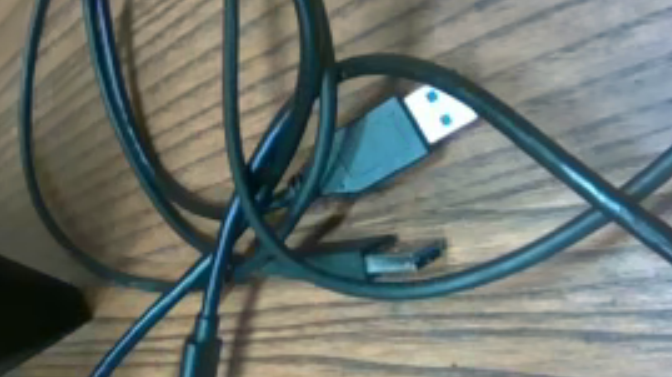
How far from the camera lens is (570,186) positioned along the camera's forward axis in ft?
0.55

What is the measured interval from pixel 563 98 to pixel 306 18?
5.9 centimetres

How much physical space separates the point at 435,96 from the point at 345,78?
0.080 ft

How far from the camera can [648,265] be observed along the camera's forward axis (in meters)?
0.17

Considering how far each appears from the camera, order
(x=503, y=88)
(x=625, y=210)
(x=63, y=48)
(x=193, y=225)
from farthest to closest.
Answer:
(x=63, y=48) → (x=193, y=225) → (x=503, y=88) → (x=625, y=210)

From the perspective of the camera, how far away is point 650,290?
0.17 m

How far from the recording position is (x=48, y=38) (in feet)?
0.99

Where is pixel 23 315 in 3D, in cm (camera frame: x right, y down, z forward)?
(-9.7, 3.9, 23.9)

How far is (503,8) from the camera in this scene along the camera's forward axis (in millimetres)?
191

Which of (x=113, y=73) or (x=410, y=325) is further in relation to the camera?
(x=113, y=73)

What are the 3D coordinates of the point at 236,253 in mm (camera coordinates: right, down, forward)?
(-28, 18, 229)

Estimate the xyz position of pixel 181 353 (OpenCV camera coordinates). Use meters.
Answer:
(-0.047, 0.051, 0.244)

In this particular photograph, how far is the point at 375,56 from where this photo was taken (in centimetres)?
20.1

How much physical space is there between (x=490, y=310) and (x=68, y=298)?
0.15 metres

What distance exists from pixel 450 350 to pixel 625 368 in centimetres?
3.6

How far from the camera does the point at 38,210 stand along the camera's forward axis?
0.29 metres

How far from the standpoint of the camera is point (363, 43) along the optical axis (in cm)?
21.2

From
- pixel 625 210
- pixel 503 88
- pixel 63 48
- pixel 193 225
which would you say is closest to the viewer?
pixel 625 210

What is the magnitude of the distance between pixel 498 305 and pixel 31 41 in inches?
8.20

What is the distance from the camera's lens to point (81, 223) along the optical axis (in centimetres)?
27.9

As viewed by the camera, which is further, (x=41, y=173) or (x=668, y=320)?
(x=41, y=173)

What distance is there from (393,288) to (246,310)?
0.174ft

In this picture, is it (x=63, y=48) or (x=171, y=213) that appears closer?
(x=171, y=213)
